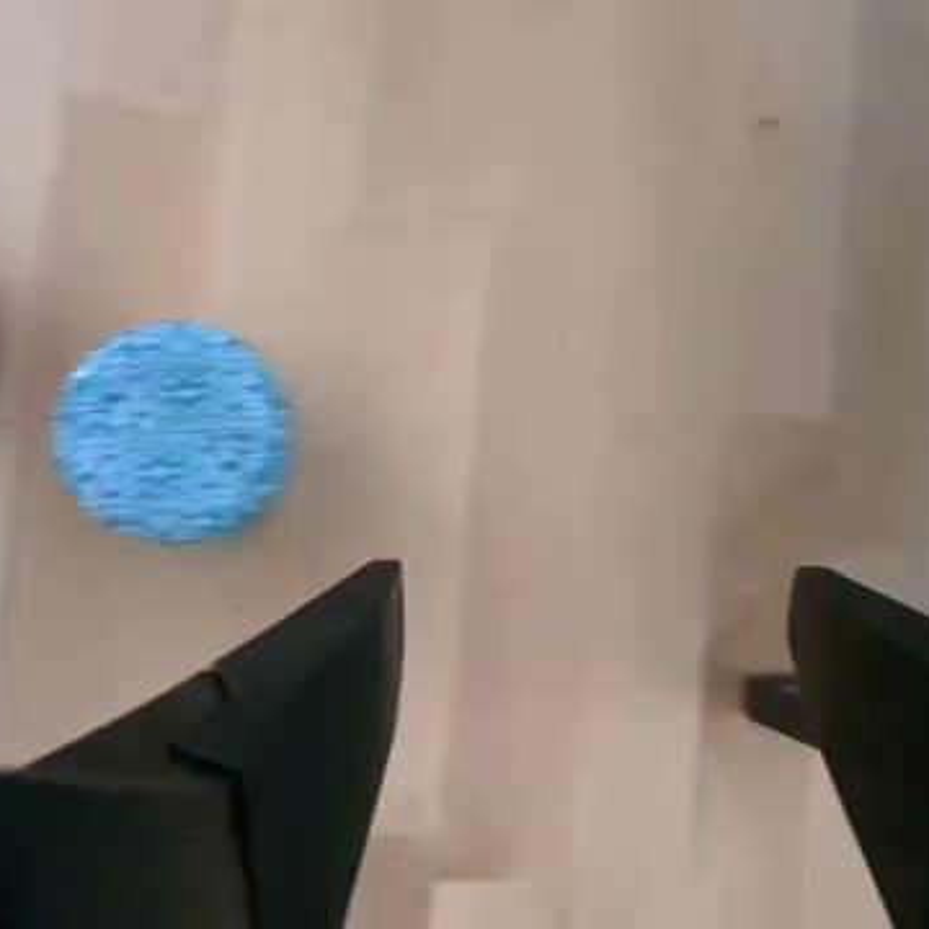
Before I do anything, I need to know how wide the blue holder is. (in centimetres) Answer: 6.1cm.
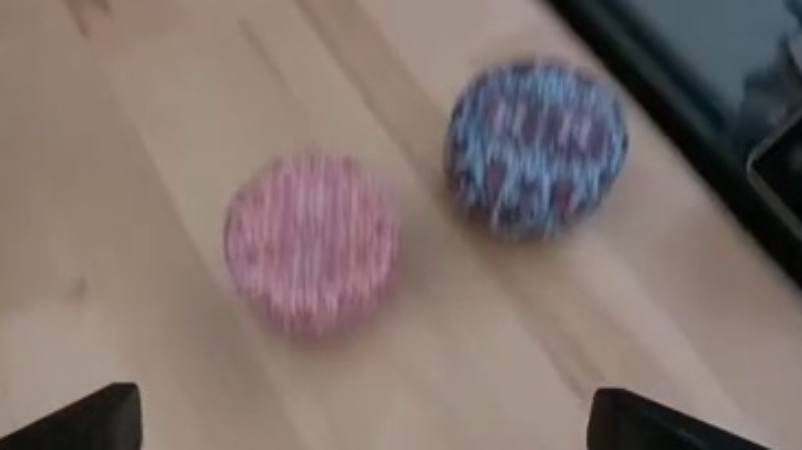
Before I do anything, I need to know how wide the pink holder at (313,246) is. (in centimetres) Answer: 6.1cm.
